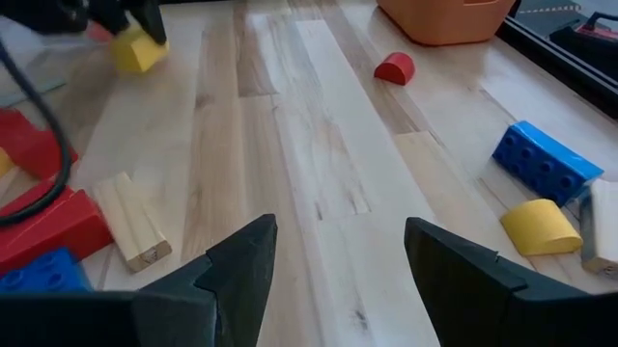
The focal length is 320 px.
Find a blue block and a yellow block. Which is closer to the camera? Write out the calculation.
Blue block: at (550, 168), depth ~ 22.4 cm
Yellow block: at (539, 229), depth ~ 19.9 cm
Depths: 19.9 < 22.4
Answer: yellow block
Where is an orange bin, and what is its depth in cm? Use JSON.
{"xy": [438, 22], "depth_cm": 37.6}
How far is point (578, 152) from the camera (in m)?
0.272
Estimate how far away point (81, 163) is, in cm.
25.5
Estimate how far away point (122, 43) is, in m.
0.311
